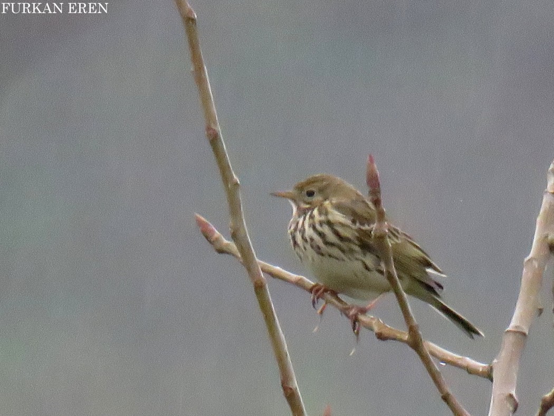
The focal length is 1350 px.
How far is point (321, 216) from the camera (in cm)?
86.6
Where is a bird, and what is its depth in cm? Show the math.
Location: (354, 250)
Edge pixels: (275, 192), (483, 335)
Apparent size = √((483 − 275)² + (335 − 192)²) = 252 px
Physical size ≈ 15.6 cm
Depth = focal length × physical size ÷ apparent size = 1350 × 15.6 ÷ 252 = 83.6 cm
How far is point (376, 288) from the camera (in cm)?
82.5
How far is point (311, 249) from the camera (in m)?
0.844
